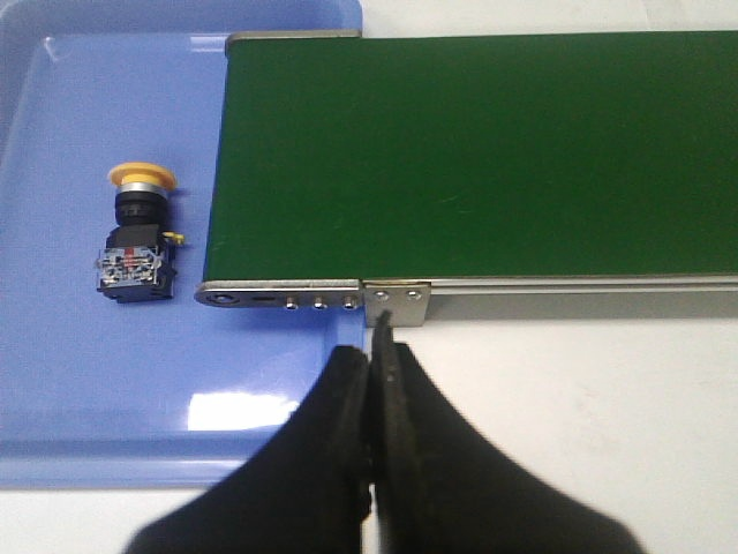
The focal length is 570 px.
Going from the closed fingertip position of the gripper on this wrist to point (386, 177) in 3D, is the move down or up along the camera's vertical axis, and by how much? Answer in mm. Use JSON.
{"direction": "up", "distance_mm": 72}

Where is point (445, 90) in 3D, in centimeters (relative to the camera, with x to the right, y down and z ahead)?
(4.1, -8.8, 30.9)

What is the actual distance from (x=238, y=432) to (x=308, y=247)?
112 mm

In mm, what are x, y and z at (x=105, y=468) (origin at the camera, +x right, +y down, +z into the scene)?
(-127, 103, 275)

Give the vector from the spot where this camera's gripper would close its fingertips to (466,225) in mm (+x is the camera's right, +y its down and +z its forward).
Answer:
(48, -47, 161)

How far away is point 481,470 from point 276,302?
222 mm

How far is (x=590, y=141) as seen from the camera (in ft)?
0.96

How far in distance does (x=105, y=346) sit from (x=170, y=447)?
73 millimetres

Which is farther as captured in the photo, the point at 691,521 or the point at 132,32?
the point at 132,32

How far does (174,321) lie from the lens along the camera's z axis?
1.086 feet

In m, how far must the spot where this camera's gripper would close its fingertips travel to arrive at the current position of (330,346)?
0.20

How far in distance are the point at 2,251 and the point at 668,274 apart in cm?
37.0

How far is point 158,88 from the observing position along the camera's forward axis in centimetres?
39.3

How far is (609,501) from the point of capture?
0.29 meters

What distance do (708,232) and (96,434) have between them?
12.88 inches

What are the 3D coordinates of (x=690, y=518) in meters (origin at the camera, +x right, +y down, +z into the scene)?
(0.162, 0.134, 0.291)

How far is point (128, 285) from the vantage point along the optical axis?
31.5 centimetres

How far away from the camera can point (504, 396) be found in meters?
0.32

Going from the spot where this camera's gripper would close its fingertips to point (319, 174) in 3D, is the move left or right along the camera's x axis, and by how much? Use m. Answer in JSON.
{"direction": "left", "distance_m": 0.025}

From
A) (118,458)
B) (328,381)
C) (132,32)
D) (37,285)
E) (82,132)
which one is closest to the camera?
(328,381)

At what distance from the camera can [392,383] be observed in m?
0.09

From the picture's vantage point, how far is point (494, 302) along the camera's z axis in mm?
335

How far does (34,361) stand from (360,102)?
0.762ft

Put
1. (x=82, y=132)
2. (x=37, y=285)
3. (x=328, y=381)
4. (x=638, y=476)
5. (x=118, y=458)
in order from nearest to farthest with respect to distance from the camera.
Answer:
1. (x=328, y=381)
2. (x=118, y=458)
3. (x=638, y=476)
4. (x=37, y=285)
5. (x=82, y=132)

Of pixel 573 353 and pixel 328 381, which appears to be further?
pixel 573 353

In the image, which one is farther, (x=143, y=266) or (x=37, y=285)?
(x=37, y=285)

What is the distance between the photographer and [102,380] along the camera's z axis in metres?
0.32
